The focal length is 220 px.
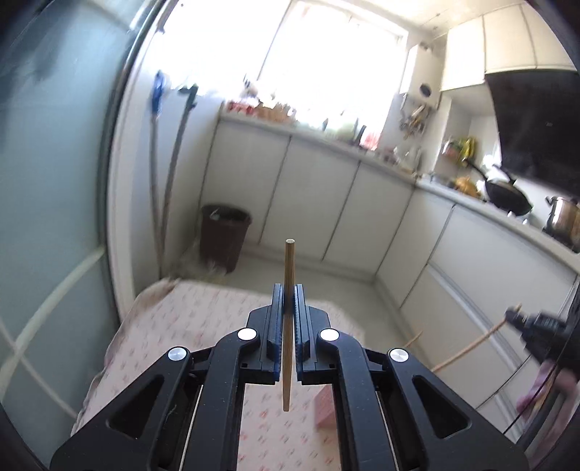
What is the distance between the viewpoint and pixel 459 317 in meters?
0.679

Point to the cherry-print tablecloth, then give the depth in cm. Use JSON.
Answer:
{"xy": [189, 326], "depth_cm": 44.7}

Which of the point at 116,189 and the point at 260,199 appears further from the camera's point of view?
the point at 260,199

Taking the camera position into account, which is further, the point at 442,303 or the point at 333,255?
the point at 333,255

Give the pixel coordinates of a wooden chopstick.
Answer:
(289,268)

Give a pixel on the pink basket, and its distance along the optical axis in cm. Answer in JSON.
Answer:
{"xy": [326, 406], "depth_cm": 30.5}

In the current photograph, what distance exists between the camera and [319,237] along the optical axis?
1.334 meters

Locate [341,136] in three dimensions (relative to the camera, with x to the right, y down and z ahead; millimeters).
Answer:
(376, -737, 1497)

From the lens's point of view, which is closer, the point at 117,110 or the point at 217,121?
the point at 117,110

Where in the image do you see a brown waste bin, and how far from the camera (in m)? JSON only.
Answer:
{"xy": [225, 236], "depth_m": 0.995}

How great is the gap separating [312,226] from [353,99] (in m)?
1.194

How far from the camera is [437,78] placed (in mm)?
1206

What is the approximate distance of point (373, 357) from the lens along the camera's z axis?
0.238ft

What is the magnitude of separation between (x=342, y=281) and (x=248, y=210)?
0.741 metres

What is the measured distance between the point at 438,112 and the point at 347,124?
0.851 metres

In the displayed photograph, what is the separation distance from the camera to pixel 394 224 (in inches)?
51.66

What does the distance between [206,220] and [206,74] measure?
0.654 meters

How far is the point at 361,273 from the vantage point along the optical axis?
1.455 m

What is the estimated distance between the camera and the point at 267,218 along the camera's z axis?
4.174 ft

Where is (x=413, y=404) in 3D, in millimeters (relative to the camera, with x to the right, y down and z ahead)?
(36, 49, 43)

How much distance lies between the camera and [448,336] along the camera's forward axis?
700mm
